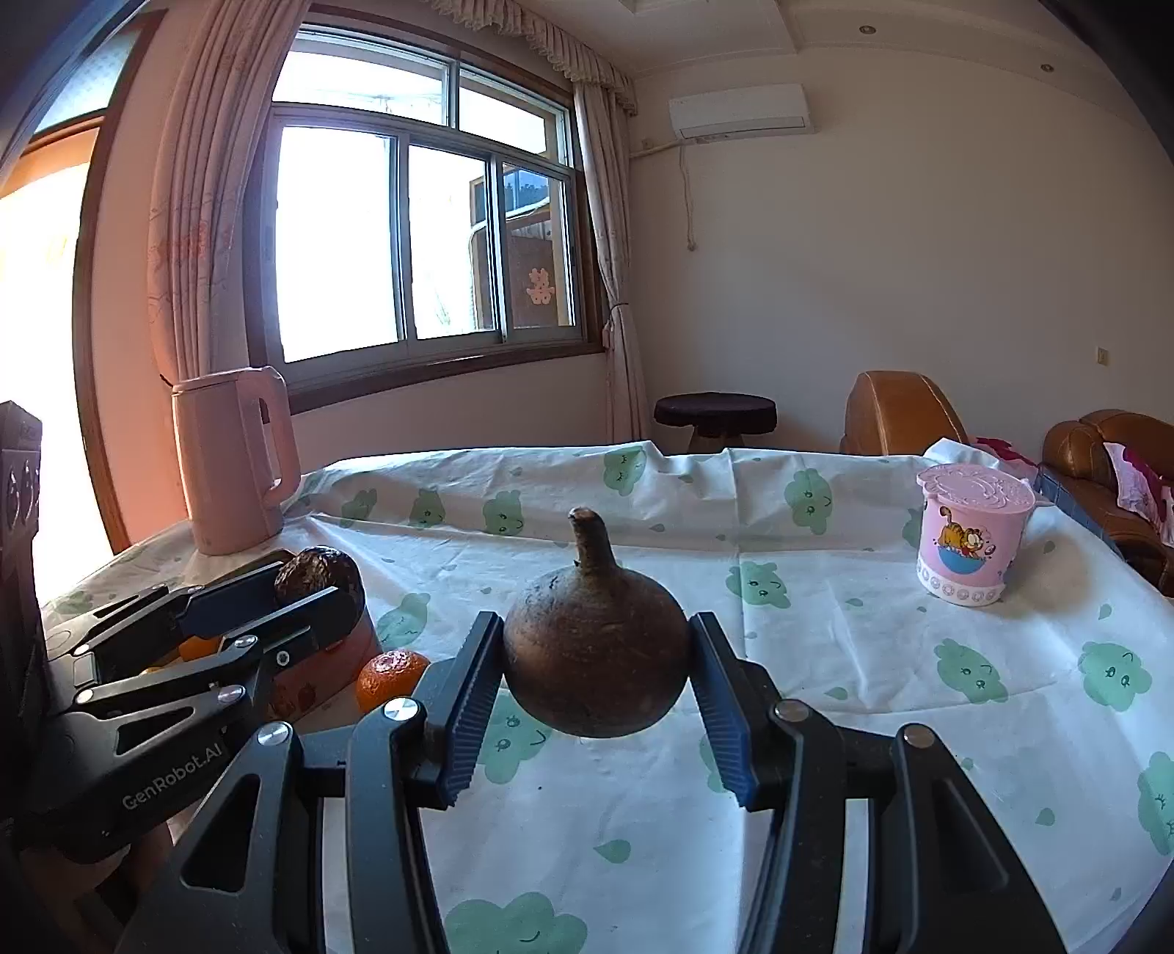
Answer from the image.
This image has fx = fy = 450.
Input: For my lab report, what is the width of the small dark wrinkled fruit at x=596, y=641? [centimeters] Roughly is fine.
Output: I'd put it at 4 cm.
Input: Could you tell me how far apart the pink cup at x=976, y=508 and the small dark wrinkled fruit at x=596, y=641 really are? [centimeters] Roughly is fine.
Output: Best guess: 29 cm.
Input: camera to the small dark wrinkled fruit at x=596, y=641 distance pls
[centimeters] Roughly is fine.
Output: 9 cm, roughly.
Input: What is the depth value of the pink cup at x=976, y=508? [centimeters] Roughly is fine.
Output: The camera is 22 cm from the pink cup at x=976, y=508.
